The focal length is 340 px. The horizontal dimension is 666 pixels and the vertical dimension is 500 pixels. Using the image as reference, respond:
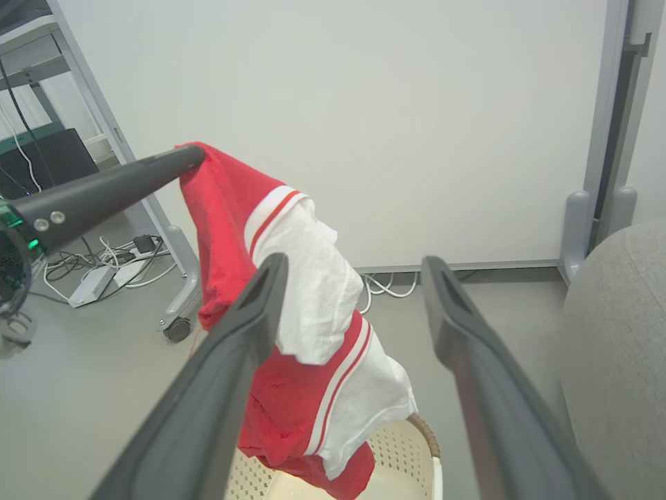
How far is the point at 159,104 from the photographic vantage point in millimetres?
732

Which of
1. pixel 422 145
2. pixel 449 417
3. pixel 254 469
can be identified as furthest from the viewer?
pixel 422 145

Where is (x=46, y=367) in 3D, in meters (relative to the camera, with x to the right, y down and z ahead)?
(-0.781, 0.321, 0.950)

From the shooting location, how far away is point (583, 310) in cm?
37.1

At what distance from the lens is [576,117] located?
0.55m

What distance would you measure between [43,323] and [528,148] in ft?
4.85

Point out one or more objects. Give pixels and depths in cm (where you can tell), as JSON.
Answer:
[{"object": "garment", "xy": [304, 312]}, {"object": "basket", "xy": [402, 458], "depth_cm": 46.2}]

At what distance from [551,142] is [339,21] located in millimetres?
428

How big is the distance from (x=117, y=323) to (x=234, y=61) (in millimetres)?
836

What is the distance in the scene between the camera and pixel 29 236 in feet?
0.43

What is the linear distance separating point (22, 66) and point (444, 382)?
4.327 ft

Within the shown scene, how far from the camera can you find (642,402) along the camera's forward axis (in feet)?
0.82

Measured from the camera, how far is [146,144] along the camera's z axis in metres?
0.80

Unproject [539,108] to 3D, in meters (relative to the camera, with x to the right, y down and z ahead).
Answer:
(0.357, -0.246, 0.555)

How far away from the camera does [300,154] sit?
28.26 inches

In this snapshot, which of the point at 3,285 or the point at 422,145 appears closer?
the point at 3,285

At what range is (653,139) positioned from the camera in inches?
20.99
